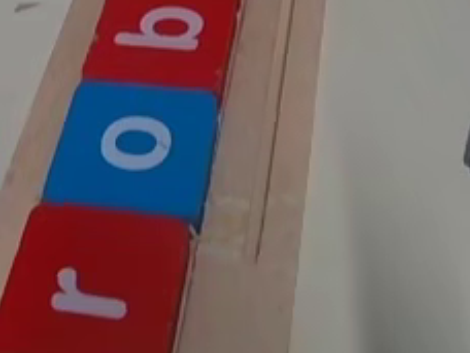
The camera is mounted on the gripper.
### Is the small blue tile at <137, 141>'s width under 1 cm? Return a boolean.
False

